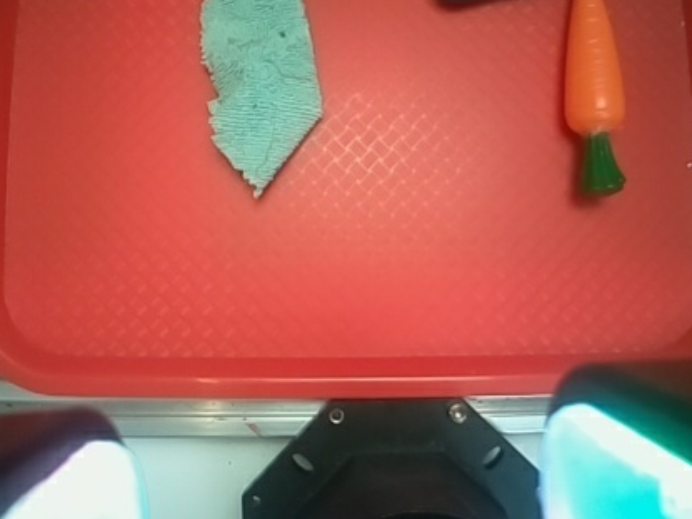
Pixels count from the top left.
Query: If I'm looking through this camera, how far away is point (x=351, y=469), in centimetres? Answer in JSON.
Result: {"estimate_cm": 24.7}
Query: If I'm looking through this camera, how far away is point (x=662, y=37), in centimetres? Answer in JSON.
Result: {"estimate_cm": 29.5}
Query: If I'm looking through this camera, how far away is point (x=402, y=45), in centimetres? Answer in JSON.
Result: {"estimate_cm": 29.0}
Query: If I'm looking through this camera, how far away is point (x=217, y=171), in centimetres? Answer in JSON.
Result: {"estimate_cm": 28.4}
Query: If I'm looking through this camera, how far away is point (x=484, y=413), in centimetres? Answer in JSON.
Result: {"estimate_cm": 27.8}
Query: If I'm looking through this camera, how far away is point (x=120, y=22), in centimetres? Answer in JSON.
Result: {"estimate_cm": 28.8}
